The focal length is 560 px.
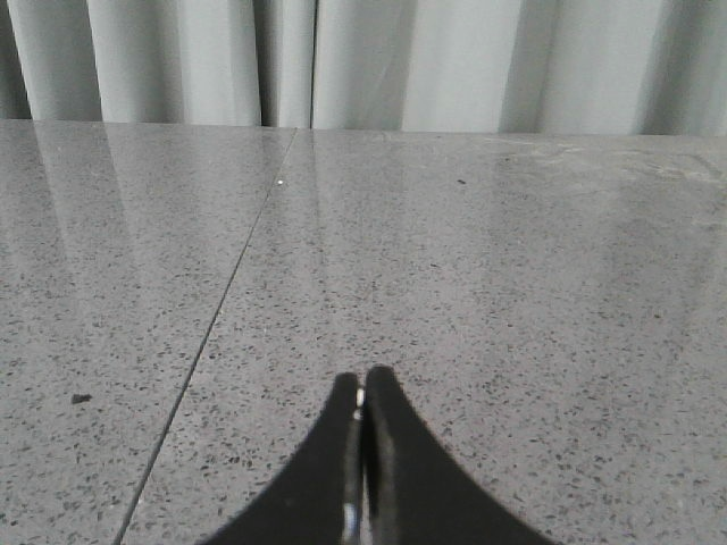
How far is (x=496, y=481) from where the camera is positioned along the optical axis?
0.201m

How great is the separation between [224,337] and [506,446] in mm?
141

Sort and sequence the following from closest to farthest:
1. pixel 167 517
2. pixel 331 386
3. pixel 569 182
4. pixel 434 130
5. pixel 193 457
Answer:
pixel 167 517 < pixel 193 457 < pixel 331 386 < pixel 569 182 < pixel 434 130

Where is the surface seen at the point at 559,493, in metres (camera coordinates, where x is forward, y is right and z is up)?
(0.197, 0.070, -0.082)

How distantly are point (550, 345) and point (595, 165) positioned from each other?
1.144ft

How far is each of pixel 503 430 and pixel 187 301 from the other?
0.584 feet

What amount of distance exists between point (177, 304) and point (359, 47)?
43.5 cm

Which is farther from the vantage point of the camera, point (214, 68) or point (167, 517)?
point (214, 68)

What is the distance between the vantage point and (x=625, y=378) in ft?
0.838

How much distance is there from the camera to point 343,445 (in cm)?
8.3

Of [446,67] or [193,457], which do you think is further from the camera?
[446,67]

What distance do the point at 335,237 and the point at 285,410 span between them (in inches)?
6.89

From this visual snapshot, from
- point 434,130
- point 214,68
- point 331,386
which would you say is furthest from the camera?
point 434,130

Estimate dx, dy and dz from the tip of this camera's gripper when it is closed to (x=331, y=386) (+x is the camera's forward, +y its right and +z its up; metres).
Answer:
(0.129, -0.016, -0.024)

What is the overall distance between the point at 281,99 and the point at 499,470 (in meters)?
0.543

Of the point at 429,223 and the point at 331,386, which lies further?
the point at 429,223

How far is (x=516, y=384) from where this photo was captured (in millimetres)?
250

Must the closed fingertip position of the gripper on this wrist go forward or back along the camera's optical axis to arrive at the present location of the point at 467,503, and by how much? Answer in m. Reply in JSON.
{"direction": "back", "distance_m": 0.049}

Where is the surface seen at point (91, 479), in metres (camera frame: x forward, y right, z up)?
(0.198, -0.094, -0.077)

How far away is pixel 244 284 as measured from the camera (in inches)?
12.79

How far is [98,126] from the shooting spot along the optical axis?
2.127 feet

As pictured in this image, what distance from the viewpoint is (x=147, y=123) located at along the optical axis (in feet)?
2.205

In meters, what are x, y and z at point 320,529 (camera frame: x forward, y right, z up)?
(0.063, -0.004, -0.030)

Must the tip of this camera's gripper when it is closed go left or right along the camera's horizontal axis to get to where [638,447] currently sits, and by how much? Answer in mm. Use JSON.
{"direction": "right", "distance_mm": 105}

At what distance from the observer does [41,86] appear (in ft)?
2.183

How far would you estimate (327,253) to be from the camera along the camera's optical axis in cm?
36.5

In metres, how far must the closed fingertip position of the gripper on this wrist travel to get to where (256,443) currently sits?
0.114
